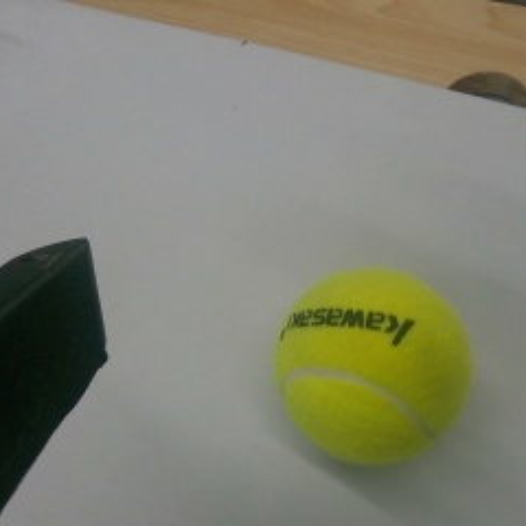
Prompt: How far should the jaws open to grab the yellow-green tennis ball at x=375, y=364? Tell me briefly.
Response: 2.3 inches or so.

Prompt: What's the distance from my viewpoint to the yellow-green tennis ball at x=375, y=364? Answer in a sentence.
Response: That's 5.3 inches.

